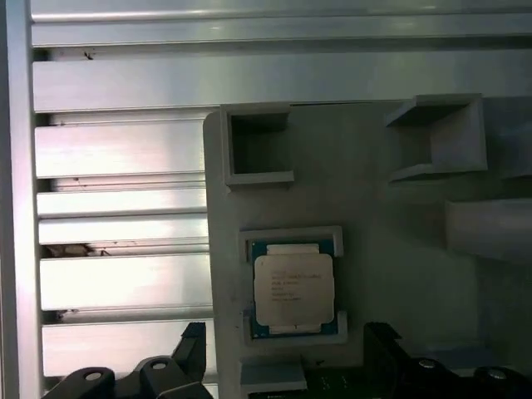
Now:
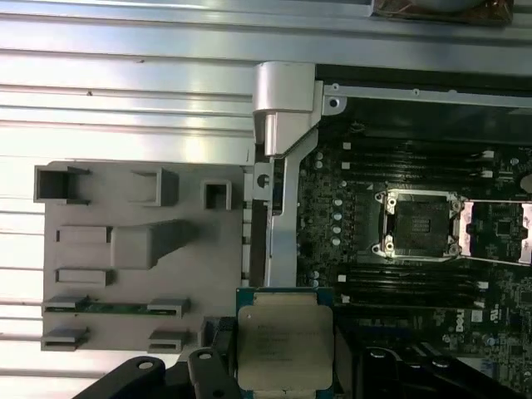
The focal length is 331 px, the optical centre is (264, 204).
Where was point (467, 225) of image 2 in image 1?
out of view
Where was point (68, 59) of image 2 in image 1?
out of view
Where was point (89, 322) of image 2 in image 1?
out of view
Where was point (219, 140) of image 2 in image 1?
[502, 54]
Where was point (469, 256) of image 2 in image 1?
out of view
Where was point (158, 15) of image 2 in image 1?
out of view
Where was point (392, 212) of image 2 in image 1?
out of view
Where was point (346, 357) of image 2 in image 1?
on the gripper
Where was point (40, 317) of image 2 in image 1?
out of view
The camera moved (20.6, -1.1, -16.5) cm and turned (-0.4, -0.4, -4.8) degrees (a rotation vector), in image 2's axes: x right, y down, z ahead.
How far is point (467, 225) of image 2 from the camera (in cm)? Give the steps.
Match in image 1: out of view, so can't triangulate
Depth by eye ≈ 34.8 cm
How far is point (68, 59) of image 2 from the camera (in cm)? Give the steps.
Match in image 1: out of view, so can't triangulate
Depth by eye ≈ 36.2 cm
